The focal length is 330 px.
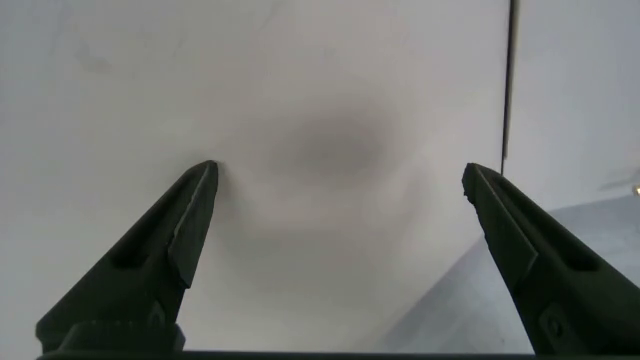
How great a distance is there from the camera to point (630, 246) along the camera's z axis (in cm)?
47.4
